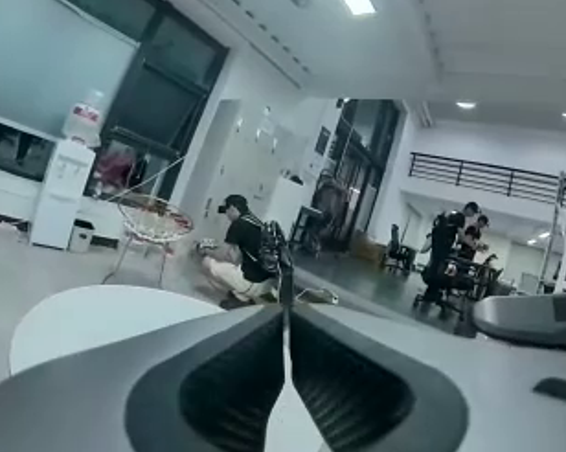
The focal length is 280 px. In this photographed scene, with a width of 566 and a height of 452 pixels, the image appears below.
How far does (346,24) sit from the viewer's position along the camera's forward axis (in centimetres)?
227.7

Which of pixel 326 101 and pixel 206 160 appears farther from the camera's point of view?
pixel 326 101

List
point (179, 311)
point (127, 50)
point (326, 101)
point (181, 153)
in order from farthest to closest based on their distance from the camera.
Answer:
1. point (326, 101)
2. point (181, 153)
3. point (127, 50)
4. point (179, 311)

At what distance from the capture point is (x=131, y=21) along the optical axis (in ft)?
6.92

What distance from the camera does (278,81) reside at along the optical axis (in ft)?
10.86

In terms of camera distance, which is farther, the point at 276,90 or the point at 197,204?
the point at 276,90

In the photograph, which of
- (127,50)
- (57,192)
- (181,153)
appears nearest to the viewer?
(57,192)

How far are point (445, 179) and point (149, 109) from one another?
23.396 feet

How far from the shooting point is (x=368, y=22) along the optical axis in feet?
7.01

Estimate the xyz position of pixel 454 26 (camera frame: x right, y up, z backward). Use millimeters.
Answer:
(1516, 1656, -1773)

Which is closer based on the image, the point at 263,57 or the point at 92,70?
the point at 92,70

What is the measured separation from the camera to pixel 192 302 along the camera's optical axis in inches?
26.43

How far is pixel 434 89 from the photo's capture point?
2.56 metres

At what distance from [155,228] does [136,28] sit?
2.06 m

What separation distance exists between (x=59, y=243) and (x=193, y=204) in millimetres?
1260

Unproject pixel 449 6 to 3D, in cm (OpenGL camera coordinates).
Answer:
(136.2, 169.3, -158.1)

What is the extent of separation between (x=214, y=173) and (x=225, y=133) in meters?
0.42

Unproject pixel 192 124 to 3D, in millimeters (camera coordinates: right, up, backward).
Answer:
(-1053, 1144, -2939)

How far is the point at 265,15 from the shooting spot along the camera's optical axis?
2.50 m

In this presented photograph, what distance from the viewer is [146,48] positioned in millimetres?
2278

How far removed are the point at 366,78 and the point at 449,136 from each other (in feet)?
17.03

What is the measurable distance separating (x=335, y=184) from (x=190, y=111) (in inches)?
112.92

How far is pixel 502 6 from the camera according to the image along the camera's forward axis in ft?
4.42
